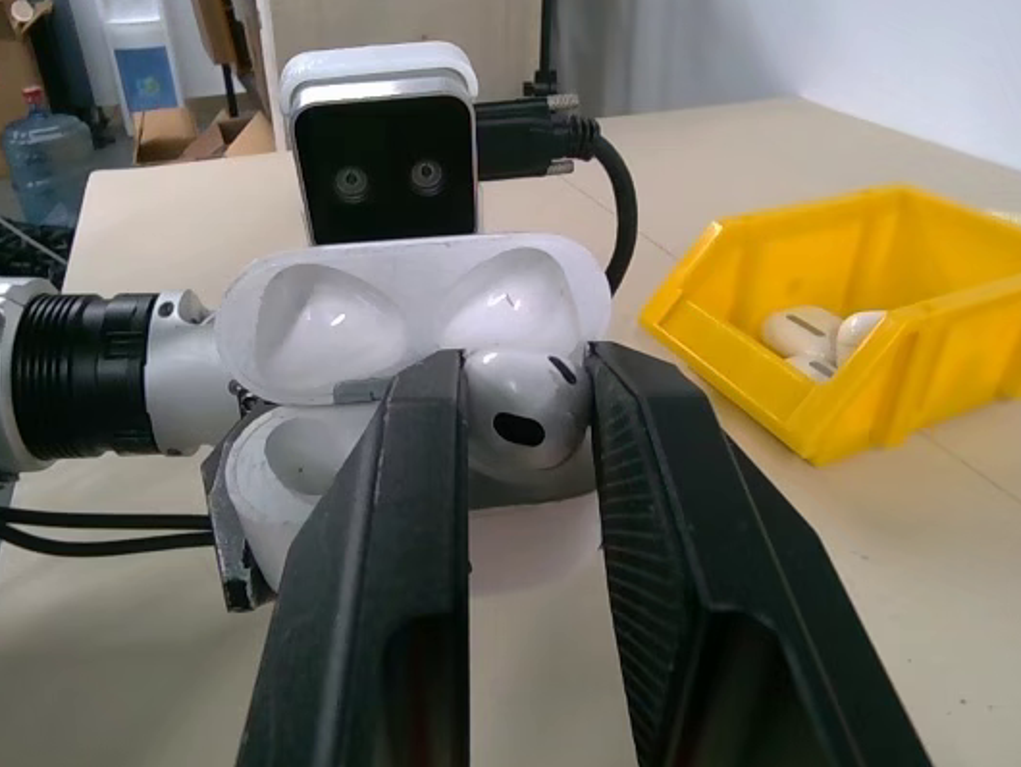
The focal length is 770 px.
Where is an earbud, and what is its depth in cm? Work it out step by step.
Location: (526, 397)
Edge pixels: (527, 351), (527, 469)
Size in pixels = 469 - 351 = 118 px
Physical size ~ 1.5 cm
Depth = focal length * physical size / size in pixels = 770 * 1.5 / 118 = 9.8 cm
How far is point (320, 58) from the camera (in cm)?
17.6
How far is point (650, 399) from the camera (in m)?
0.08
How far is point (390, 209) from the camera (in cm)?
18.1
